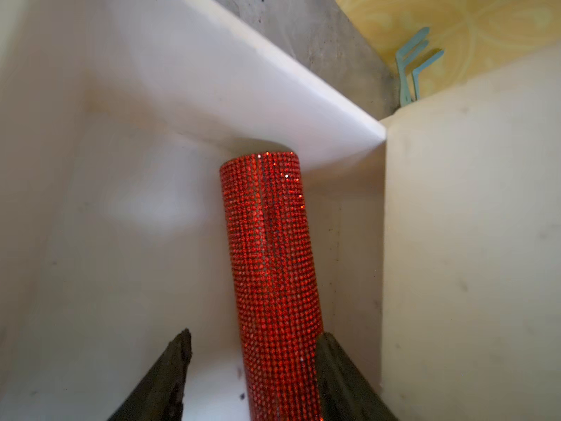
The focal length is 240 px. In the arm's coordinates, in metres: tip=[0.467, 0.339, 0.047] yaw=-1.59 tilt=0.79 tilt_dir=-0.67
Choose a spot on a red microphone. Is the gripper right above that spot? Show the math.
Red microphone: pixel (273, 273)
Spot straight below the gripper: (210, 319)
Error right in the picture: about 0.010 m
Error up in the picture: about 0.026 m
Picture right, in the arm's axes = (cos(yaw), sin(yaw)) = (cos(-1.59), sin(-1.59)) = (-0.019, -1.000)
Picture up, in the arm's axes = (-sin(yaw), cos(yaw)) = (1.000, -0.019)
Move = error right * picture right + error up * picture up = 0.010 * (-0.019, -1.000) + 0.026 * (1.000, -0.019) = (0.026, -0.010) m
Goal = tip + move = (0.467, 0.339) + (0.026, -0.010) = (0.493, 0.329) m
Length of the move = sqrt(0.026^2 + (-0.010)^2) = 0.028 m
Lined up (within 0.02 m)? 0.028 >= 0.02, so no
